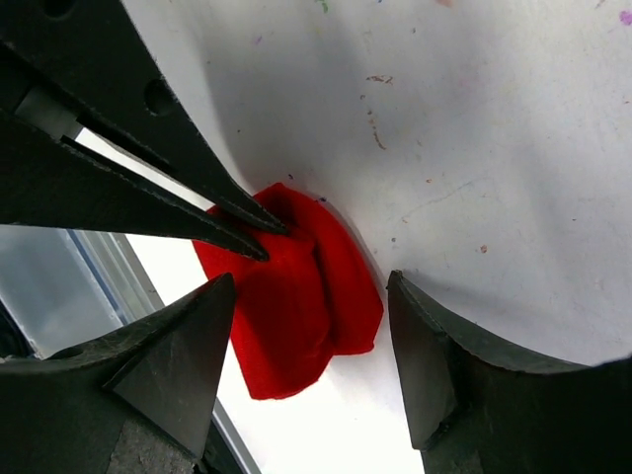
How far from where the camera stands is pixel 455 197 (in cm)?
12.2

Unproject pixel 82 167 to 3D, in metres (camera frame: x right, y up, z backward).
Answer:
(-0.050, 0.014, -0.080)

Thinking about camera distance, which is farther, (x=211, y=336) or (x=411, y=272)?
(x=411, y=272)

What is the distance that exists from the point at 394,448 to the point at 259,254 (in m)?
0.13

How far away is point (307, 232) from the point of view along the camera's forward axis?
0.15 meters

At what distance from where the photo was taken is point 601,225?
0.333 ft

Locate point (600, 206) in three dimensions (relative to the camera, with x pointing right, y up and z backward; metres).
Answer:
(0.072, 0.007, -0.100)

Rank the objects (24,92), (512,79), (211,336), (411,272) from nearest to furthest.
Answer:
(24,92) < (512,79) < (211,336) < (411,272)

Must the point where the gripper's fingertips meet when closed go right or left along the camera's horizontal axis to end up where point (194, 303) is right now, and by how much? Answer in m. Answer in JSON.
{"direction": "left", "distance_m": 0.032}

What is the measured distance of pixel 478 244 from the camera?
124 mm

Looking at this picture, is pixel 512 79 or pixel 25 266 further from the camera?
pixel 25 266

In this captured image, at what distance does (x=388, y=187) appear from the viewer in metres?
0.13

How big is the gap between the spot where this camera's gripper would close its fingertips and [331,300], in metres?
0.01

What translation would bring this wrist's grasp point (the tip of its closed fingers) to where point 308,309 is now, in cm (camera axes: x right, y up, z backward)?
(-0.1, -1.0, 0.0)

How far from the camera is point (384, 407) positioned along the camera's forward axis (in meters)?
0.18

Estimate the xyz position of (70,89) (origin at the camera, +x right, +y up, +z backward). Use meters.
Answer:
(-0.045, 0.026, -0.068)

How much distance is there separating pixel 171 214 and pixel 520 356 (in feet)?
0.30

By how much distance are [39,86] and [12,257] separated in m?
0.53

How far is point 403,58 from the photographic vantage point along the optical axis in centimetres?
11.3

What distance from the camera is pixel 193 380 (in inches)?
4.10

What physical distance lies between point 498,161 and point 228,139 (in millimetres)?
111

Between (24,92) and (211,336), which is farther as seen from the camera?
(211,336)

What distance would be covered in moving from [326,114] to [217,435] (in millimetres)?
293

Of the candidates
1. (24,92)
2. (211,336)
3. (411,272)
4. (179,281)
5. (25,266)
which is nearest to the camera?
(24,92)

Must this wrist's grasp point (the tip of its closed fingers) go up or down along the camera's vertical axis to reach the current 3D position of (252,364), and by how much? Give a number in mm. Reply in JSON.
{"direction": "down", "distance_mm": 32}

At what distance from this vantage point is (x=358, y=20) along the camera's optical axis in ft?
0.38
